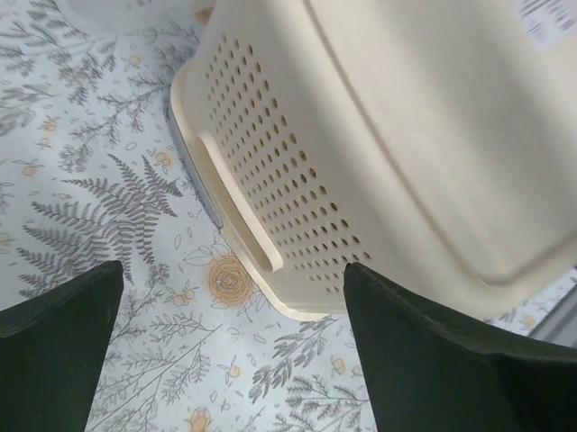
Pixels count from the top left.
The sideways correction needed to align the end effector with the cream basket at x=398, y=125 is 0.07 meters right.
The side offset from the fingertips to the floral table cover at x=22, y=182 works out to 0.17 meters left.
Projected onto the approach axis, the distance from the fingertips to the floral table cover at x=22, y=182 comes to 0.14 meters.
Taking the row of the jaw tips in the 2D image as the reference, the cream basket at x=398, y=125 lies above it.
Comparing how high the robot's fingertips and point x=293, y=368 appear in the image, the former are higher.
